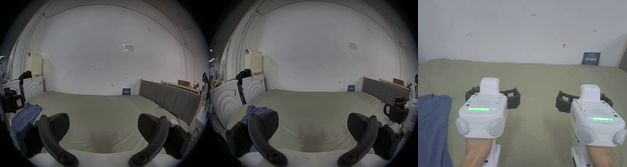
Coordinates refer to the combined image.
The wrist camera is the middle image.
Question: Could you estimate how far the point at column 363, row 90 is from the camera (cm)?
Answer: 104.6

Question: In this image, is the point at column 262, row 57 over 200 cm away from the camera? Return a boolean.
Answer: False

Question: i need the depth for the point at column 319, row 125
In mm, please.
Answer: 388

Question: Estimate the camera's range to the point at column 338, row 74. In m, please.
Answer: 1.118

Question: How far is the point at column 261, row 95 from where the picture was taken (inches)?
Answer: 30.6

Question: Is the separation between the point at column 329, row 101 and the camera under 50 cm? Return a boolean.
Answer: False

